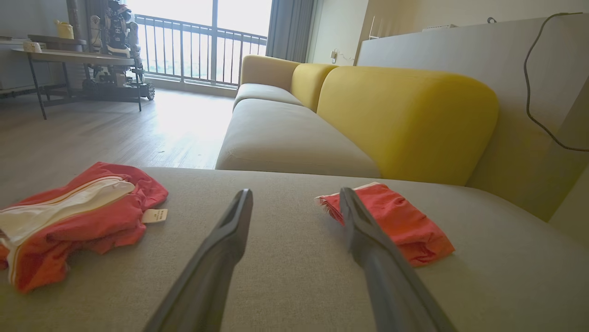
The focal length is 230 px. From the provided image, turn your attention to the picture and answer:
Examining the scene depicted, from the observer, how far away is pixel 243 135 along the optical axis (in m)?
0.83

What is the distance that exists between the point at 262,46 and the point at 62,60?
2661mm

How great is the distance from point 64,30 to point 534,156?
143.36 inches

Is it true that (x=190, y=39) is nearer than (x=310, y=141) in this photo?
No

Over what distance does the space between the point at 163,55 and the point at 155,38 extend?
23.9 centimetres

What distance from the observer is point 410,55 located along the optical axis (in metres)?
1.22

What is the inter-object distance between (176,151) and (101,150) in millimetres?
419

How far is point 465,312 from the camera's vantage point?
0.868 ft

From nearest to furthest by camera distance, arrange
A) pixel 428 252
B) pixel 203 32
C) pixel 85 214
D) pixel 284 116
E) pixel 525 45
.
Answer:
pixel 85 214 < pixel 428 252 < pixel 525 45 < pixel 284 116 < pixel 203 32

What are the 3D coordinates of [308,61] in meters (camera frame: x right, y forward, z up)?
(0.213, 3.343, 1.709)

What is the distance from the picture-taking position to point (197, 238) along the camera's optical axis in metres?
0.30

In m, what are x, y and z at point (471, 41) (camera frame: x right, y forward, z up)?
(0.702, 0.859, 0.534)

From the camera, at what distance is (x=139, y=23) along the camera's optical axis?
10.517 ft

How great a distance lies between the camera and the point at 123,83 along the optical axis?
7.990 feet

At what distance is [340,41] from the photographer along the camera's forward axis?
7.175 ft

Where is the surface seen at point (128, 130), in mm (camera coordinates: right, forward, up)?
(-1260, 1666, 342)

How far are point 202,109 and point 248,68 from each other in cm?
77.3

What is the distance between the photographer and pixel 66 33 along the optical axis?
6.918ft

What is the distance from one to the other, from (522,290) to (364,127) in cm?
80.9

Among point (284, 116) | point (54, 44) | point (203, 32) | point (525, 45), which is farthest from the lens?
point (203, 32)

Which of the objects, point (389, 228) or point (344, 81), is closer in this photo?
point (389, 228)

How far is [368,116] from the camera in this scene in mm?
999
